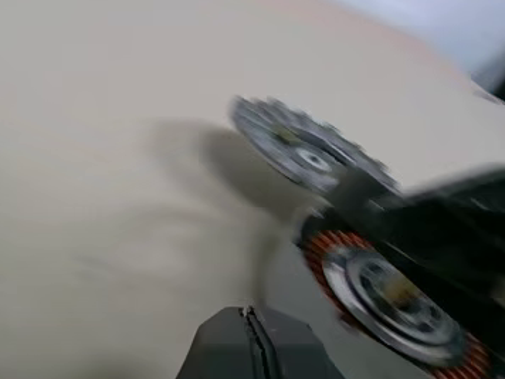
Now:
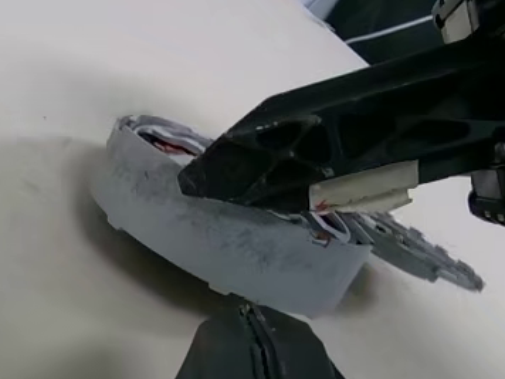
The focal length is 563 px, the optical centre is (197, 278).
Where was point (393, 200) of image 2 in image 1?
moved
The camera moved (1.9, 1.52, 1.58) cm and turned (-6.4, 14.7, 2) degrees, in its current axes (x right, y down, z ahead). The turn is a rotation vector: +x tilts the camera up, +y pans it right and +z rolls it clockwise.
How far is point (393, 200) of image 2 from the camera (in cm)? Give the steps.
Same point in image 1: it moved, so can't triangulate
Depth ~ 13.4 cm
